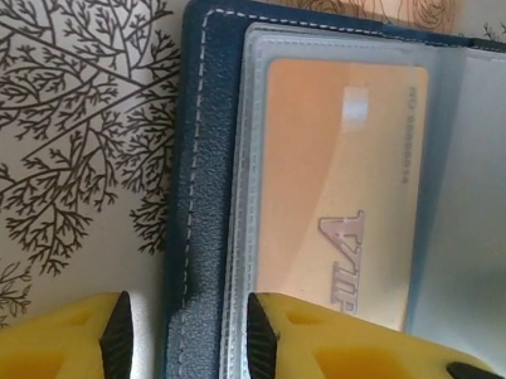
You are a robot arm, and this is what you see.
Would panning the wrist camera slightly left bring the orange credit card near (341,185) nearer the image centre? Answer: no
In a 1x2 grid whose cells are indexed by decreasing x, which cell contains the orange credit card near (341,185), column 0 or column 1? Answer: column 0
